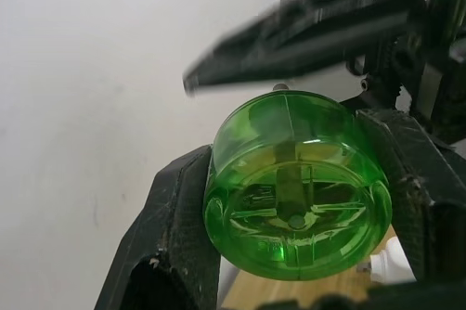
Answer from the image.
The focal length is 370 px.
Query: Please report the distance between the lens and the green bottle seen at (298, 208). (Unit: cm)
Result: I'd say 8.6 centimeters.
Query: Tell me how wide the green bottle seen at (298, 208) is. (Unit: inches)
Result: Around 1.6 inches, I'd say.
